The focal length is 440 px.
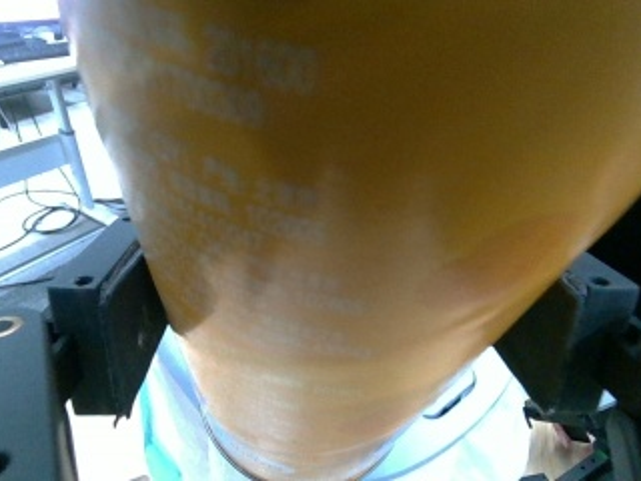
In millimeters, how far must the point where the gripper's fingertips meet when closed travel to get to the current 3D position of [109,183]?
2344

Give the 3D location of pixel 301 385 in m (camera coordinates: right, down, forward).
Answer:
(-0.004, 0.026, 0.077)

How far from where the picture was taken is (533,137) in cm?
4.3

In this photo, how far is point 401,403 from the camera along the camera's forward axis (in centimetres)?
8.6

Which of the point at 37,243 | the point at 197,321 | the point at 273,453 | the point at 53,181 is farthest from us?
the point at 53,181

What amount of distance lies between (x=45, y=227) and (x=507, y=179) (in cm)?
214.4

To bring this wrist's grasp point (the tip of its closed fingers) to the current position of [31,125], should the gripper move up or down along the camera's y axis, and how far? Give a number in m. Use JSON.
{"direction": "up", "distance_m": 0.666}

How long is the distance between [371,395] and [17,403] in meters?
0.056

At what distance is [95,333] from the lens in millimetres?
73

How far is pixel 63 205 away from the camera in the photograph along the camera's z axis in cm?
194.8

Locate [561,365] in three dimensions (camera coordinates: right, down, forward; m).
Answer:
(0.045, 0.024, 0.085)

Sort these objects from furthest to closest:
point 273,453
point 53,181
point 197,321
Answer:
point 53,181 → point 273,453 → point 197,321

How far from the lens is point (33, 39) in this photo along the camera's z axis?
1447 mm

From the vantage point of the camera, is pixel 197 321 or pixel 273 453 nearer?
pixel 197 321

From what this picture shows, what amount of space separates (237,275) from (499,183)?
1.37 inches

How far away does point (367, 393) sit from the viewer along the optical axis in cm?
7.9

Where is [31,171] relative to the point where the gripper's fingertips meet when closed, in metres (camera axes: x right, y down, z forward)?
(-1.174, -0.282, 1.564)

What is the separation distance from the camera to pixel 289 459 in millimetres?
111

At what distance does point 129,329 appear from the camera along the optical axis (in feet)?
0.263

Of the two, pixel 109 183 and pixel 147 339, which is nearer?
pixel 147 339

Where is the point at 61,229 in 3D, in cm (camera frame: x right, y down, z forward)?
(-112.2, -4.8, 180.3)

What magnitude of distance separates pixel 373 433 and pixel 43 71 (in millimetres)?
1646

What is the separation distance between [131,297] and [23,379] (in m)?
0.025

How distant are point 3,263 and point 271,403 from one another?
1.951 metres

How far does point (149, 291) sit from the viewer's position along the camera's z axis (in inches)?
3.43

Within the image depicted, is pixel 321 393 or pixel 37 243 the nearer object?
pixel 321 393

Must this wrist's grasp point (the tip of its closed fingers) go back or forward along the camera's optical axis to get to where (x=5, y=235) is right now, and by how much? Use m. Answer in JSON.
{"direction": "forward", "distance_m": 1.638}
